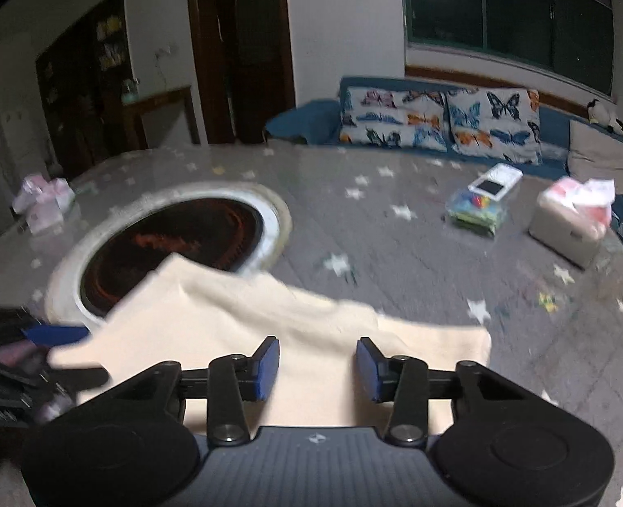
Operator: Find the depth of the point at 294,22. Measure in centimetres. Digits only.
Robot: 169
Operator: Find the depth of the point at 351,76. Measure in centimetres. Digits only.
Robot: 178
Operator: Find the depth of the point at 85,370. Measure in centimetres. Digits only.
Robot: 15
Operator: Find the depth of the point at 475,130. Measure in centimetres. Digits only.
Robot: 150
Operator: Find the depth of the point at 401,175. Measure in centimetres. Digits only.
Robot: 43
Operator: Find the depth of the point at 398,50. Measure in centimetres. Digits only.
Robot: 164
